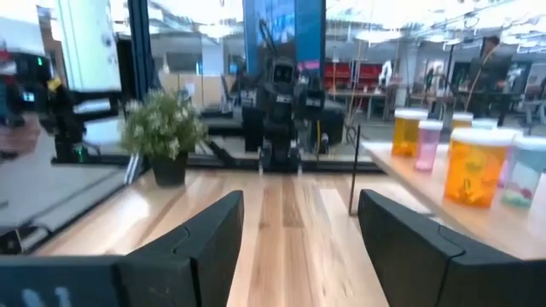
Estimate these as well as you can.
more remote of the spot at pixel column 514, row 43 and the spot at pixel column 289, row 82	The spot at pixel column 514, row 43.
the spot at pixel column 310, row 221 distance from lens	0.51 m.
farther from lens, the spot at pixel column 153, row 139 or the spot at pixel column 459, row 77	The spot at pixel column 459, row 77.
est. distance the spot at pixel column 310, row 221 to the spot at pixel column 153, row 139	0.35 m.
